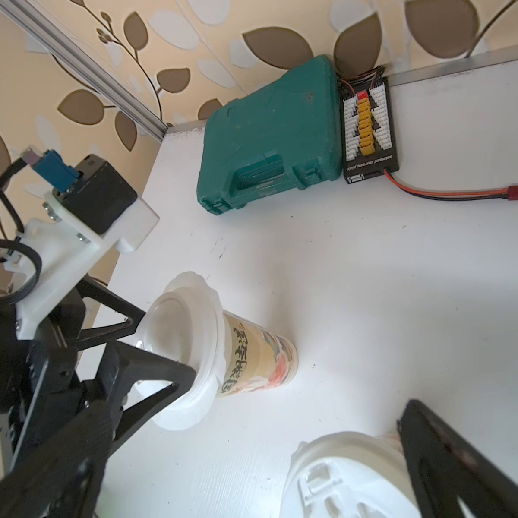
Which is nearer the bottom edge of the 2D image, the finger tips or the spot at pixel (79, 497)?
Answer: The spot at pixel (79, 497) is nearer the bottom of the 2D image than the finger tips.
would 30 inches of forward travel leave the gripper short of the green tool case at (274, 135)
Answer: nope
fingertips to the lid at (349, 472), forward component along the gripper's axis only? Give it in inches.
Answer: Around 0.9 inches forward.
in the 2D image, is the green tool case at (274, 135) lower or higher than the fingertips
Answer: The green tool case at (274, 135) is higher in the 2D image.
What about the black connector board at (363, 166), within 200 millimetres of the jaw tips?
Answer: nope
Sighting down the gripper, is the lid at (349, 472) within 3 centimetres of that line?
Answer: nope
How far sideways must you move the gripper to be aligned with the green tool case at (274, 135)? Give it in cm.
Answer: Estimate: 3.2 centimetres to the right.
